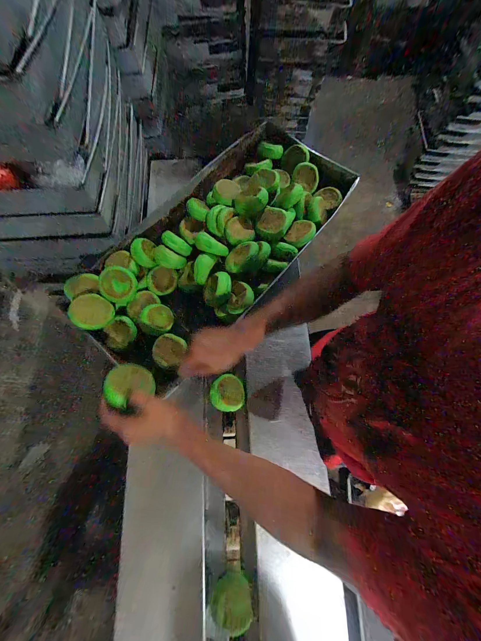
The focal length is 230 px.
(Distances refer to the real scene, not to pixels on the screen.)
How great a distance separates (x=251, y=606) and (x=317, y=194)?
982mm

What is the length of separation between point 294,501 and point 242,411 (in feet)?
0.746

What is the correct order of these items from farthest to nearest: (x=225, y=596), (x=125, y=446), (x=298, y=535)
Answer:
(x=125, y=446), (x=225, y=596), (x=298, y=535)

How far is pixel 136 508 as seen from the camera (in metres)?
0.726

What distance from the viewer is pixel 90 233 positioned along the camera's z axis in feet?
1.901

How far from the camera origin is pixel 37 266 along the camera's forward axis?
0.519 metres

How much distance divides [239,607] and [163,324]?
58.9 centimetres

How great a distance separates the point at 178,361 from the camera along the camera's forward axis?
558mm

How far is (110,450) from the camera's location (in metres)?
0.690

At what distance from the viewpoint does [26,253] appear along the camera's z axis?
1.671 ft

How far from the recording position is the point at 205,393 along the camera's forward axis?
0.555m

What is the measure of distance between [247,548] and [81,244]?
0.809 metres

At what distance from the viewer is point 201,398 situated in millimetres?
549

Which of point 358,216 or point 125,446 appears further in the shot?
point 125,446

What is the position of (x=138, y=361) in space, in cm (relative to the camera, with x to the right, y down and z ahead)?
(-23.8, 9.6, 53.3)

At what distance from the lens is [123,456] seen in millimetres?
709

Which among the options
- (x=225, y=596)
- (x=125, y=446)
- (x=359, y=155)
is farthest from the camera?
(x=125, y=446)

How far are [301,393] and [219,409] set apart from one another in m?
0.199

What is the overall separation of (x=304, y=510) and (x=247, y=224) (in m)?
0.585

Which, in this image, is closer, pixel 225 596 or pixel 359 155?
pixel 225 596

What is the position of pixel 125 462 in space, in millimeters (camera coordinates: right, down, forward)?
(-354, 439, 708)

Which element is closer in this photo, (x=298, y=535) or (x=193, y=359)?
(x=298, y=535)

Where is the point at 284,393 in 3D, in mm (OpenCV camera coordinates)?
(108, 179, 564)
